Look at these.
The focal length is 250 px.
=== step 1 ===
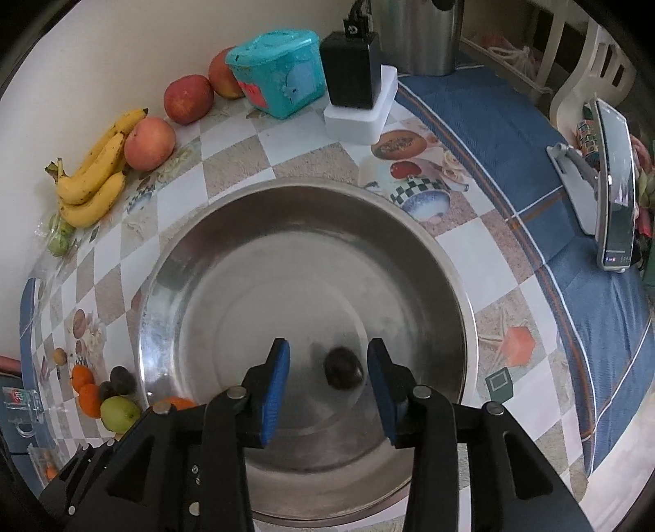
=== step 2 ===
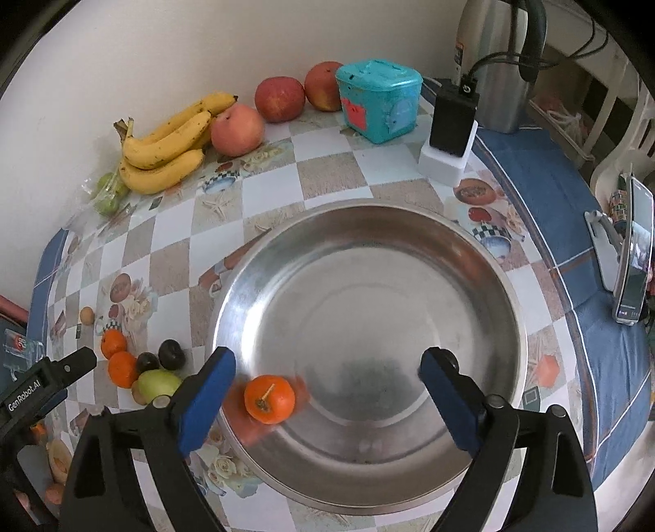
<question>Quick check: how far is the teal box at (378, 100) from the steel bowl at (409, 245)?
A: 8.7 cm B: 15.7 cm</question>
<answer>B</answer>
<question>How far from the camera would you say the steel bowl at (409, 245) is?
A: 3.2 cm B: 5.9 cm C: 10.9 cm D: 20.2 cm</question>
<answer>D</answer>
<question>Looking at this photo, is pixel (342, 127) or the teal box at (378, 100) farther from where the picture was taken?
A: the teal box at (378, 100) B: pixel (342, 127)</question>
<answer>B</answer>
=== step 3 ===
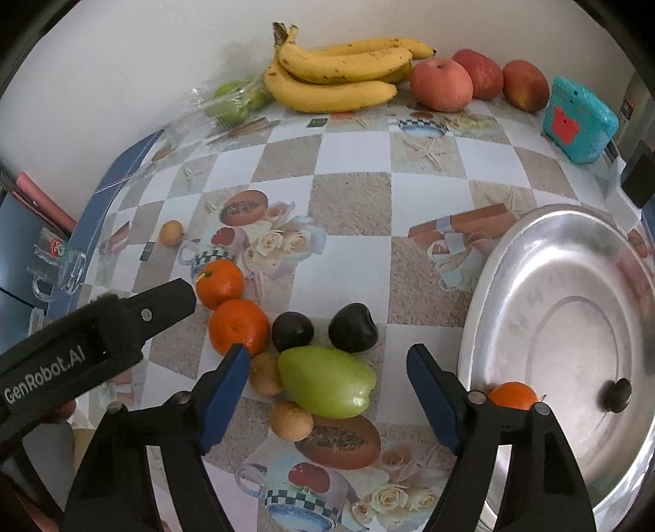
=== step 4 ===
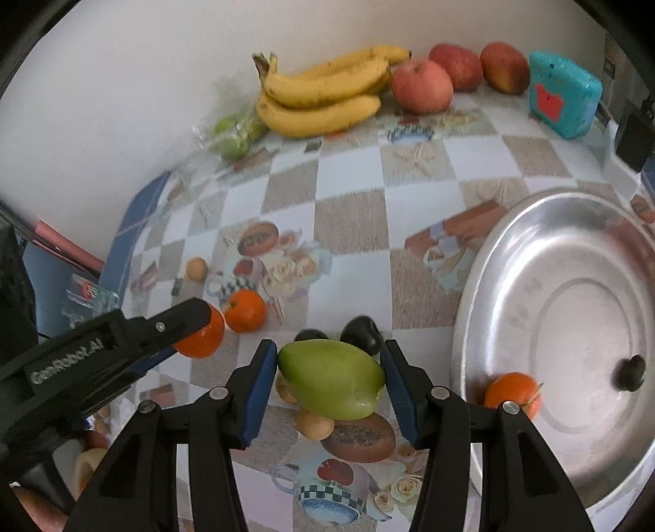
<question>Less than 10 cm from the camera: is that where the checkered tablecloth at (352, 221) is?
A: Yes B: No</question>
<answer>B</answer>
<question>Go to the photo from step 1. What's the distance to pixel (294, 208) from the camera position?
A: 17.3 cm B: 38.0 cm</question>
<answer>A</answer>
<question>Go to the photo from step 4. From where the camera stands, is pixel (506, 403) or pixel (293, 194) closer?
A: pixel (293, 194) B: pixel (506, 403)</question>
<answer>B</answer>
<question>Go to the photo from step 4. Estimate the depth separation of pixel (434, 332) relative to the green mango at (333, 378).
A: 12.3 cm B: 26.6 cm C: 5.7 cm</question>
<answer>C</answer>
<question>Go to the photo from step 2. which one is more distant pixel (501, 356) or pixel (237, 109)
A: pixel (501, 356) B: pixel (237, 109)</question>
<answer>B</answer>
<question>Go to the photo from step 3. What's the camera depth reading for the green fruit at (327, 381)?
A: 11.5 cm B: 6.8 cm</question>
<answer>A</answer>
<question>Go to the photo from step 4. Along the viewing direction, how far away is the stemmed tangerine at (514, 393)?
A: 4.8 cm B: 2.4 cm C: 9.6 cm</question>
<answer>C</answer>
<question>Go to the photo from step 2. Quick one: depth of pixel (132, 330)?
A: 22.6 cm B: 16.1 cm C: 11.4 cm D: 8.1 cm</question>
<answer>A</answer>
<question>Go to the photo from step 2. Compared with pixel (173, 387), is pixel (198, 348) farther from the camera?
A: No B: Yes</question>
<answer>B</answer>
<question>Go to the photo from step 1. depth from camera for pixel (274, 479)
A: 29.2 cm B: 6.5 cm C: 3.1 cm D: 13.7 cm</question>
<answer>D</answer>
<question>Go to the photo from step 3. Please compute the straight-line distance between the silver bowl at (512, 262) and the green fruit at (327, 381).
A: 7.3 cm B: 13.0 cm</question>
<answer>B</answer>
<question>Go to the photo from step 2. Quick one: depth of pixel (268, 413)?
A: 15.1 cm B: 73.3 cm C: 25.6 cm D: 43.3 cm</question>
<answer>A</answer>
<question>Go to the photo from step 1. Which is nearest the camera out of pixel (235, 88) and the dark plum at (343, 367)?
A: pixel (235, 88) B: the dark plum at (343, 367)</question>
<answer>B</answer>
